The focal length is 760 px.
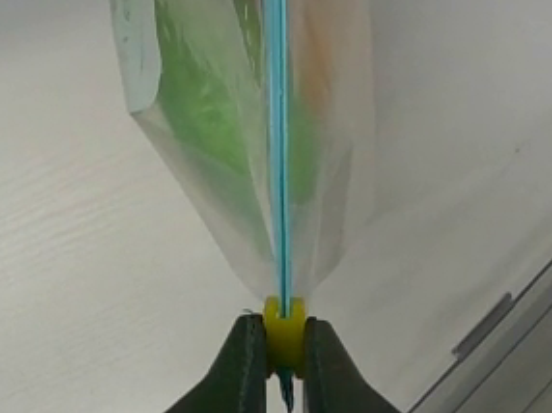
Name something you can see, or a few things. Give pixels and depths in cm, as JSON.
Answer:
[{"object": "small yellow slider", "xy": [282, 321], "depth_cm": 14.0}]

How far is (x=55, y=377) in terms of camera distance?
0.383 metres

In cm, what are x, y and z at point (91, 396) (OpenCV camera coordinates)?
(-9.3, 9.6, 38.1)

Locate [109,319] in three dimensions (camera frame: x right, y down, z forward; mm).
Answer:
(-86, 58, 390)

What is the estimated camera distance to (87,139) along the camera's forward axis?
411 millimetres

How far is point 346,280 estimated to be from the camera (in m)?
0.398

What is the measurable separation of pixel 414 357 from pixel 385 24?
187 mm

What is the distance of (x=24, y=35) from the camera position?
0.423 meters

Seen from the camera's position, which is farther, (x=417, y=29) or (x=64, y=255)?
(x=417, y=29)

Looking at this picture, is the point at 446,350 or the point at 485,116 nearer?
the point at 446,350

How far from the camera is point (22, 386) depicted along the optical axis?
1.251ft

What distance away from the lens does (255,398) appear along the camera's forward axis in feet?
0.351

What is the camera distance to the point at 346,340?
39.2 cm

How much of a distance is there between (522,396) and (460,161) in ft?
0.426

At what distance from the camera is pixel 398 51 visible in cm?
42.8

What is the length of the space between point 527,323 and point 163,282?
194mm

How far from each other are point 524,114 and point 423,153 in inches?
2.46
